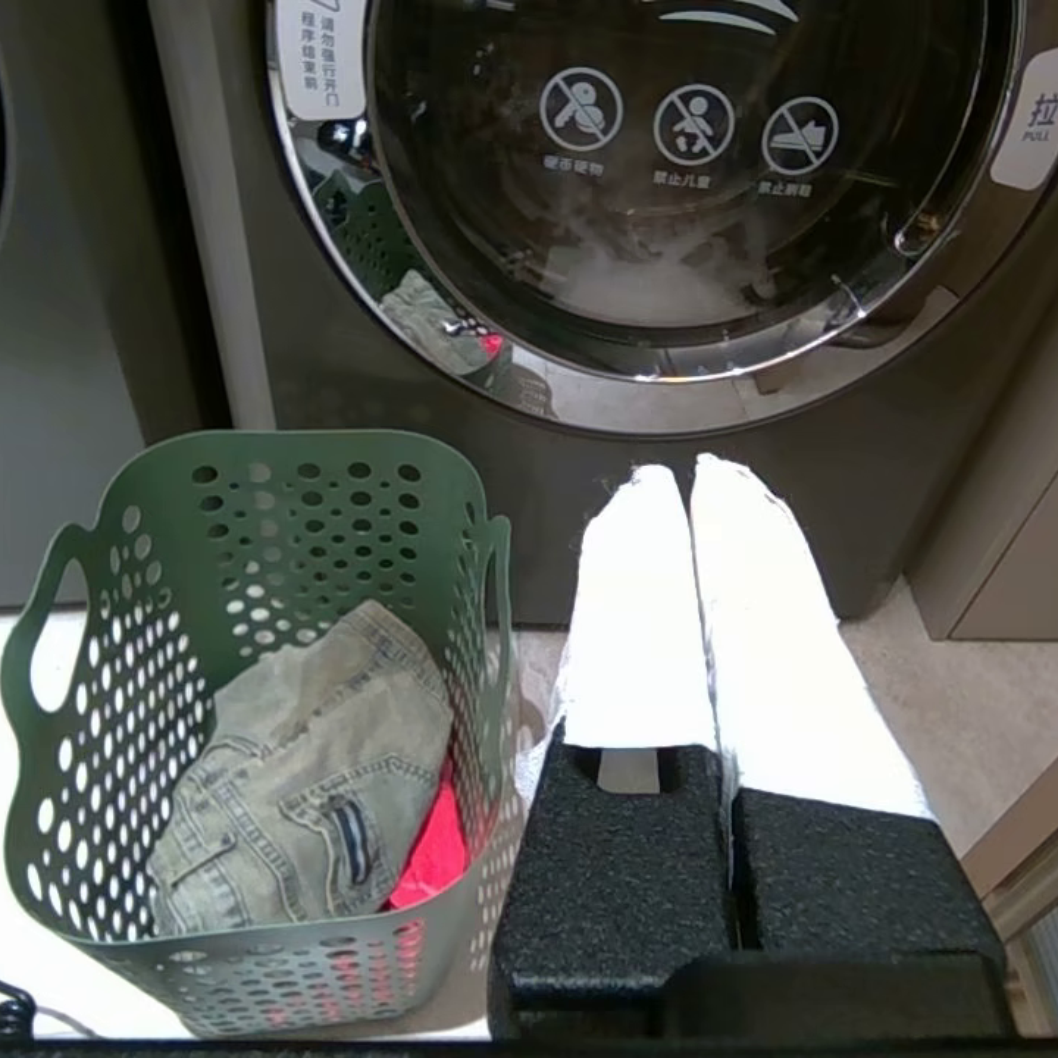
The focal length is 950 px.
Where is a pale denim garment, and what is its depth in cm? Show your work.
Position in the image: (306, 788)
Opposite edges: (210, 743), (416, 833)
Size in the image = sqrt((416 - 210)^2 + (833 - 743)^2) = 225 px
Physical size ≈ 19.1 cm
Depth = focal length * physical size / size in the image = 950 * 19.1 / 225 = 80.6 cm
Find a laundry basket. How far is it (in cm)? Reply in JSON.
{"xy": [260, 526], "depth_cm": 82.4}
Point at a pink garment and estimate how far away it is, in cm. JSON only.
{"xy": [444, 842], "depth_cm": 76.4}
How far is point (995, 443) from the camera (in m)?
0.976
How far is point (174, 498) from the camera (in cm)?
76.6
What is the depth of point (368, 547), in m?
0.863
